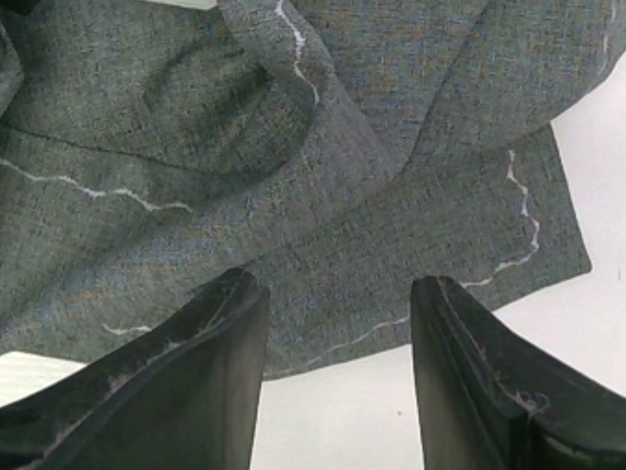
> What depth would a depth sensor at the camera report for the surface at (x=237, y=91)?
About 11.0 in
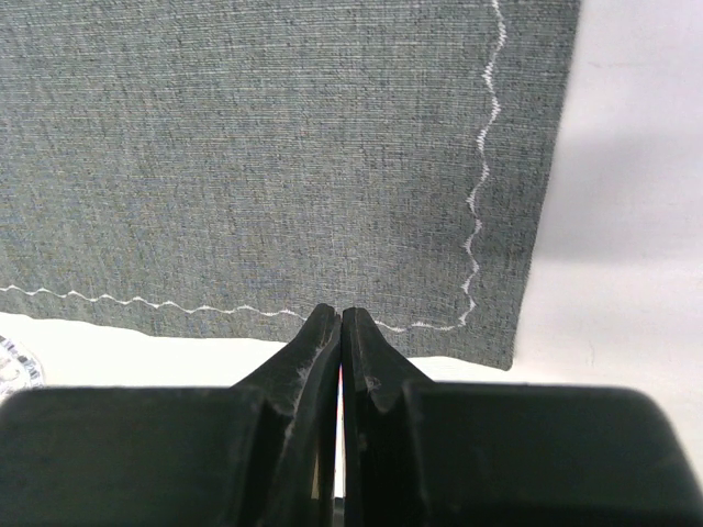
> What depth would a depth sensor at the camera report for the surface at (x=401, y=25)?
About 5.6 in
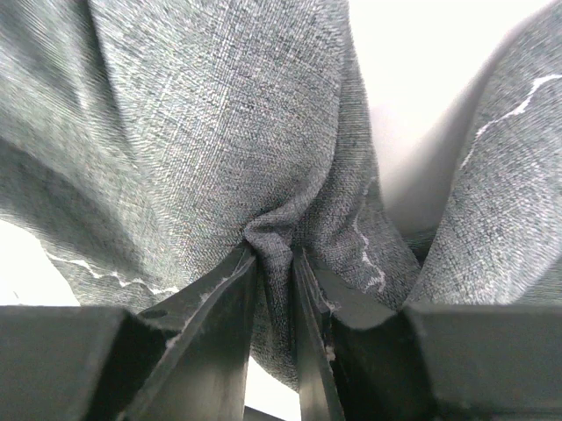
> What depth would a depth sensor at the camera report for the surface at (x=28, y=209)?
About 5.9 in
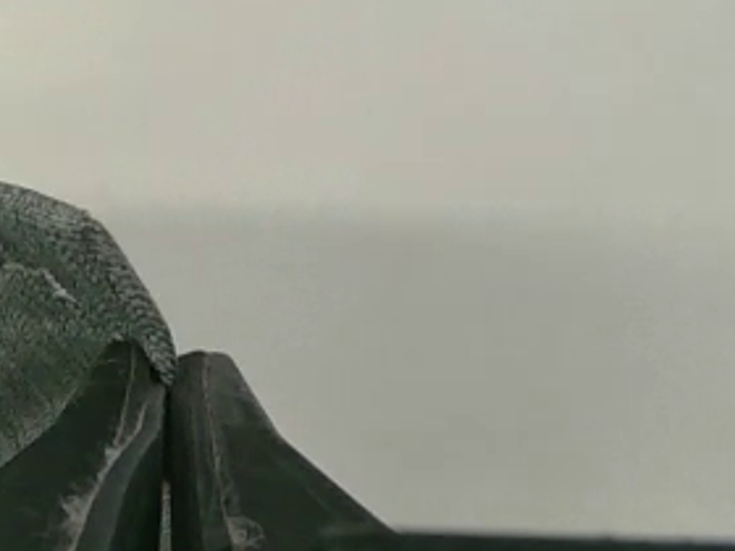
> What depth would a depth sensor at the camera report for the surface at (x=549, y=59)?
About 26.5 in
